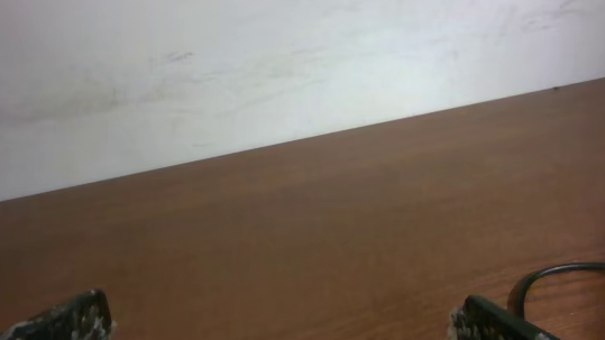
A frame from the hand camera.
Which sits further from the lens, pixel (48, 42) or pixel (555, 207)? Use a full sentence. Comparing how far pixel (555, 207) and pixel (48, 42) are from the camera, the farther is pixel (48, 42).
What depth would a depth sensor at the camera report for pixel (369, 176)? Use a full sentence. From the viewpoint of this photo, pixel (369, 176) is 50.3 centimetres away.
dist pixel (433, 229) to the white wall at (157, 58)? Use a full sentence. The estimated distance from the white wall at (157, 58) to pixel (433, 229) is 44.9 centimetres.
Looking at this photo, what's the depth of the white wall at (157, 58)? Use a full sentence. Seen from the camera, the white wall at (157, 58) lies at a depth of 54.1 centimetres.
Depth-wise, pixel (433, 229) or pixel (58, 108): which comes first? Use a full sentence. Between pixel (58, 108) and pixel (433, 229), the nearer to the camera turns out to be pixel (433, 229).
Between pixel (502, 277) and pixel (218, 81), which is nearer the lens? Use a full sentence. Depth-wise, of pixel (218, 81) and pixel (502, 277), the nearer is pixel (502, 277).
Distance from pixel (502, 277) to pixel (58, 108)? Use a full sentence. distance from pixel (58, 108) to pixel (502, 277) is roughly 61.5 centimetres
